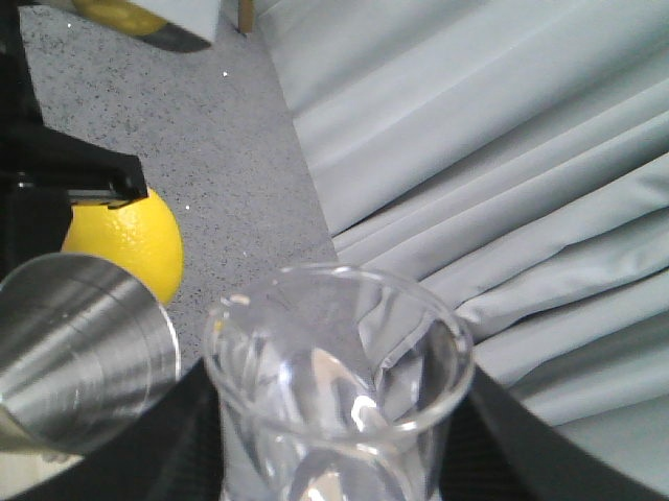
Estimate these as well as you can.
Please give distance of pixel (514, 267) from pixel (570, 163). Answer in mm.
Around 120 mm
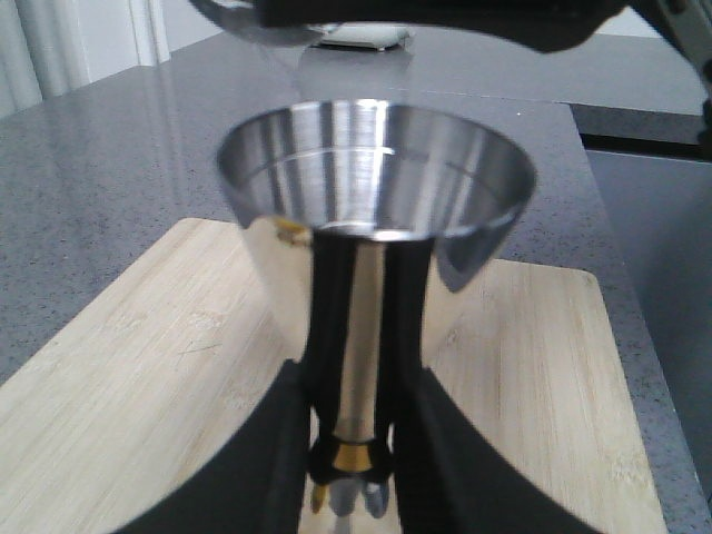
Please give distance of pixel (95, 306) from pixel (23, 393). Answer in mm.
Around 64 mm
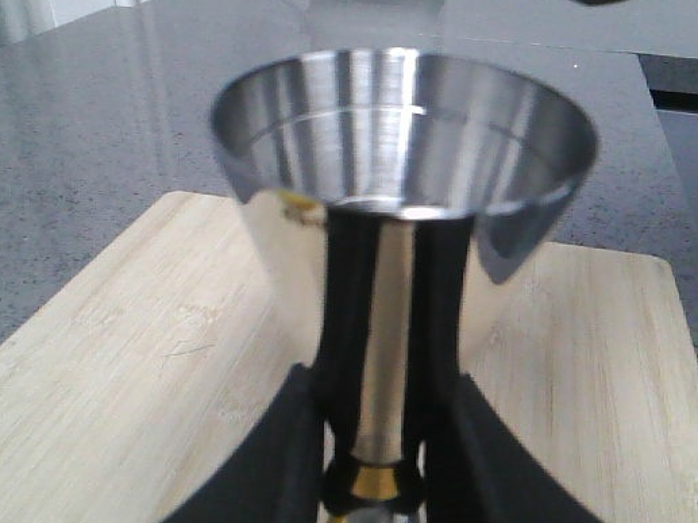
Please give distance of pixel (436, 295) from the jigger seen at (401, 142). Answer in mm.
Around 37 mm
